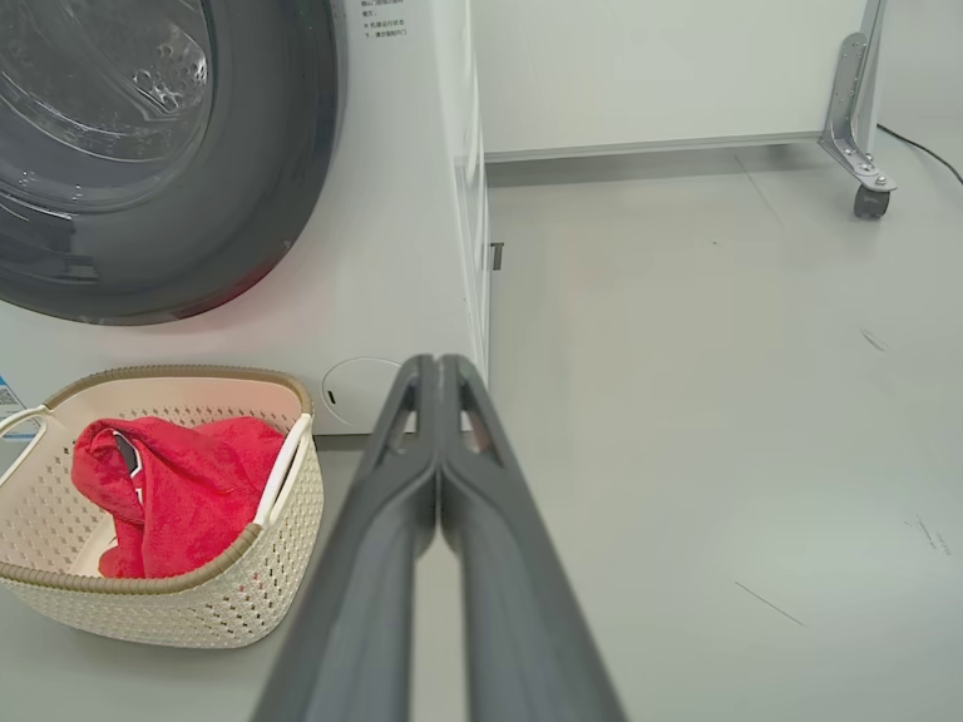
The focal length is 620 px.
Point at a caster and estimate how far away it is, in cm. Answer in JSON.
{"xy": [868, 197], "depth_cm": 86.9}
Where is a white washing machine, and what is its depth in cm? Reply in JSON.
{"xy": [109, 72], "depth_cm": 47.9}
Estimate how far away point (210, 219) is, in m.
0.450
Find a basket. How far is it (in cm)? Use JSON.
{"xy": [26, 535], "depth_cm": 53.5}
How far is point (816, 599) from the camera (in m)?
0.474
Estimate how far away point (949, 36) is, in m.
1.424
